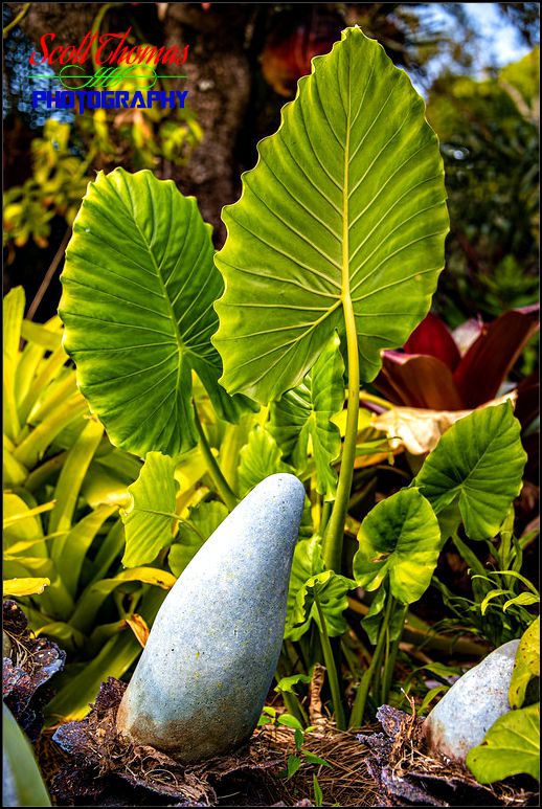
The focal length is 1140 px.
Checking: how far is the rounded stone near x=218, y=633 from my camera right now? In centimeters, please. Use a full sentence.
Looking through the camera, the rounded stone near x=218, y=633 is about 121 cm away.
How far is the rounded stone near x=218, y=633 away from the tropical plant near x=284, y=353? In centimeters, please. Use a full sentence.
The rounded stone near x=218, y=633 and the tropical plant near x=284, y=353 sit about 35 cm from each other.
From where this photo was taken, how far away is the large green leaf near x=332, y=225? In centimeters, please. Use a full sentence.
Looking through the camera, the large green leaf near x=332, y=225 is about 131 cm away.
Calculate the distance from the point at x=276, y=272 to the small green leaf near x=142, y=311. In centimeters, please. Use a full sentence.
Going straight from the point at x=276, y=272 to the small green leaf near x=142, y=311 covers 19 cm.
Taking depth into account, what's the distance between the thick green stem near x=348, y=446 and the large green leaf near x=332, y=225? In centimeters, please. Use a full sentence.
distance from the thick green stem near x=348, y=446 to the large green leaf near x=332, y=225 is roughly 26 cm
In three-dimensional space, how far apart are the point at x=401, y=107 and the point at x=102, y=252? In centimeters, please. Use a full sentence.
Going straight from the point at x=401, y=107 to the point at x=102, y=252 covers 39 cm.
how far away is the thick green stem near x=348, y=446 from the camera in this shot
In centimeters, please. Use a full sentence.
The camera sees the thick green stem near x=348, y=446 at a depth of 132 cm.
